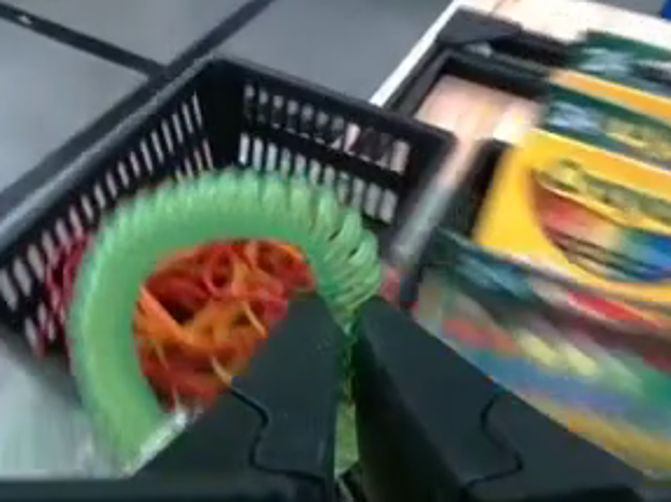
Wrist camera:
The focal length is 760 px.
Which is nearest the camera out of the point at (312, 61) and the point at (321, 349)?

Going with the point at (321, 349).

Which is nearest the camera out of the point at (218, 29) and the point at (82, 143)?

Going with the point at (82, 143).

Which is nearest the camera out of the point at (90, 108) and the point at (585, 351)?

Going with the point at (585, 351).

